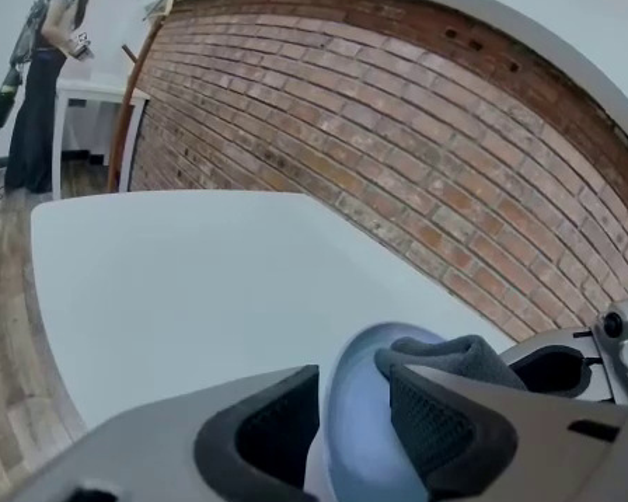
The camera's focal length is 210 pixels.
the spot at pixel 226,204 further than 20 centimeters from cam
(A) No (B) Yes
(B)
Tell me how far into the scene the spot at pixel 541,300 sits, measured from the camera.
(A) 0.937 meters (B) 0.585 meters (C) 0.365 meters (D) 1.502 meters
(C)
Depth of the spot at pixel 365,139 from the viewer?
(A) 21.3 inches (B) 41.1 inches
(A)
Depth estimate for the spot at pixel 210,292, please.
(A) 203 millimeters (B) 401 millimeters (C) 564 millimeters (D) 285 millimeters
(A)
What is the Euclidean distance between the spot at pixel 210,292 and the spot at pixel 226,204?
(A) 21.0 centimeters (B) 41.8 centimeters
(A)
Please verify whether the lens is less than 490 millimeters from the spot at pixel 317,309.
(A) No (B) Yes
(B)
